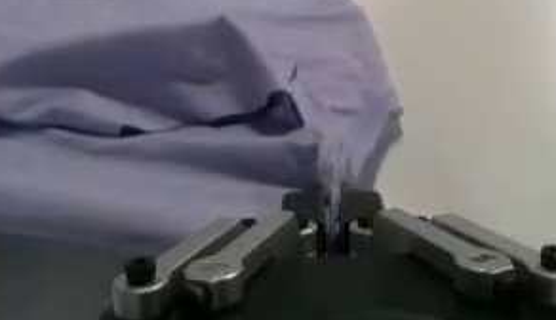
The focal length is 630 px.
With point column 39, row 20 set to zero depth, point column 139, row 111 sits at -0.082m.
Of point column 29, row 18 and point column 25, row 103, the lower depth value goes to point column 25, row 103.
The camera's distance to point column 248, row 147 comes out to 0.278m.
